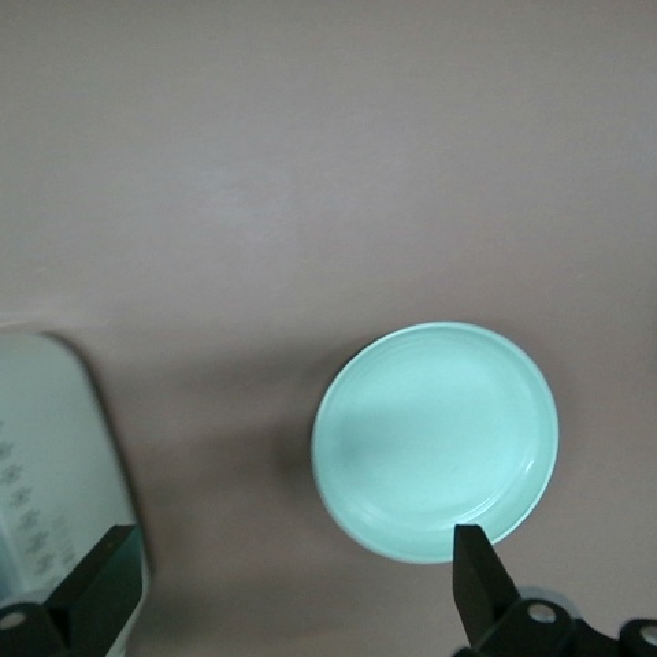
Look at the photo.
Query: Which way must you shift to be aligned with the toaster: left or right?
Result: left
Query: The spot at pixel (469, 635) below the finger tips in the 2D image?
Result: yes
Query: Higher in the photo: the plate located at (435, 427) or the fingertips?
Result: the plate located at (435, 427)
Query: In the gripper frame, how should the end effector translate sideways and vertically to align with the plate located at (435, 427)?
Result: right 9.5 cm and down 3.9 cm
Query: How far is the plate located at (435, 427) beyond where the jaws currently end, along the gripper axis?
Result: approximately 27.2 cm
